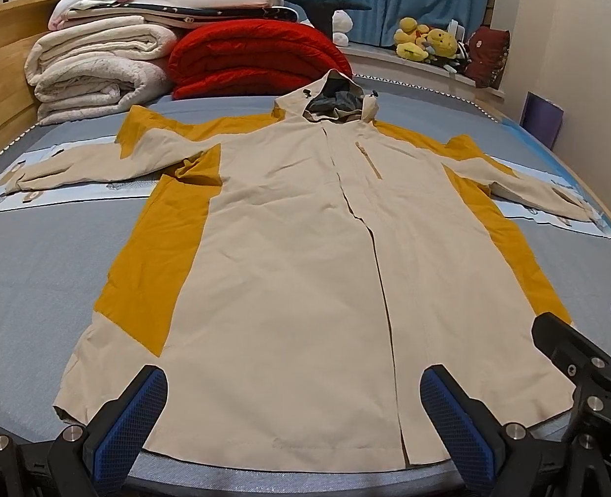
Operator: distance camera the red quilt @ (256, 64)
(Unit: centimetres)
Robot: 78.5 cm
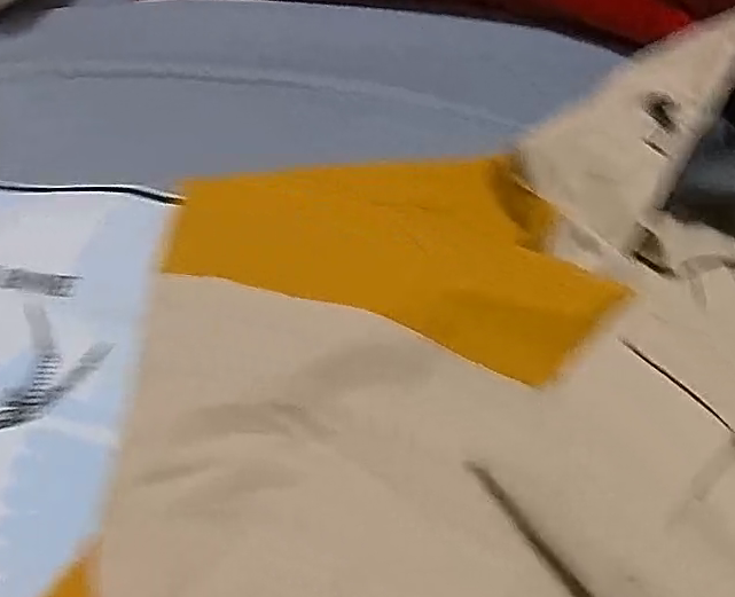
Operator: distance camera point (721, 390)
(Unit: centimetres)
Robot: 30.3 cm
